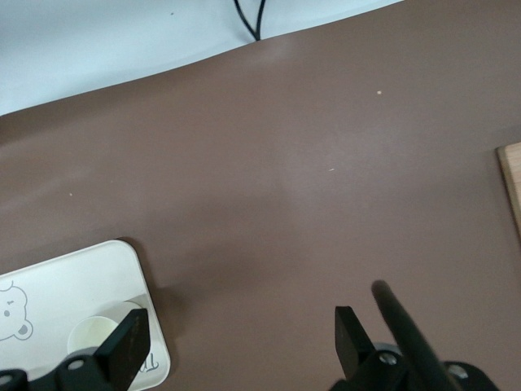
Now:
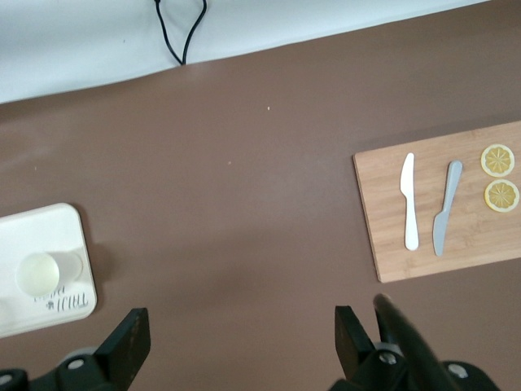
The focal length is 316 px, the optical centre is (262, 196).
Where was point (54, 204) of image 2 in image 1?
[102, 241]
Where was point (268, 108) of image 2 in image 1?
[378, 93]
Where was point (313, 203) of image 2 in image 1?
[446, 215]
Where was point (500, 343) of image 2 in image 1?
out of view
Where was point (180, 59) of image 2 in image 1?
[254, 32]
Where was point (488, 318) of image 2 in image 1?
out of view
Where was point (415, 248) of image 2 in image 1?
out of view
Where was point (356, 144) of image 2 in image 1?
[500, 132]
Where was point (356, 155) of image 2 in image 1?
[508, 148]
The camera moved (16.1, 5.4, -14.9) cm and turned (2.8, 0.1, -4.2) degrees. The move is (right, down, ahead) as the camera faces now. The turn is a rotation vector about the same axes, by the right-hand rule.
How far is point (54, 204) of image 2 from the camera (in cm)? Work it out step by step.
In image 1: (102, 241)
Lens distortion: small
Without the rotation = (102, 241) rotated by (-2.8, -0.1, 4.2) degrees = (97, 245)
Parallax in x = 97 - 54 = 43 px
Pixels from centre = 97 - 262 = -165 px
Depth = (focal length * move right - pixels from centre * move ahead) / parallax = (316 * 16.1 - (-165) * (-14.9)) / 43 = (5087.6 - 2458.5) / 43 = 2629.1 / 43 = 61.1 cm
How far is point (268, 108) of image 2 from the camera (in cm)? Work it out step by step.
In image 1: (378, 93)
Lens distortion: small
Without the rotation = (378, 93) rotated by (-2.8, -0.1, 4.2) degrees = (382, 118)
Parallax in x = 382 - 268 = 114 px
Pixels from centre = 382 - 262 = 120 px
Depth = (focal length * move right - pixels from centre * move ahead) / parallax = (316 * 16.1 - 120 * (-14.9)) / 114 = (5087.6 - (-1788)) / 114 = 6875.6 / 114 = 60.3 cm
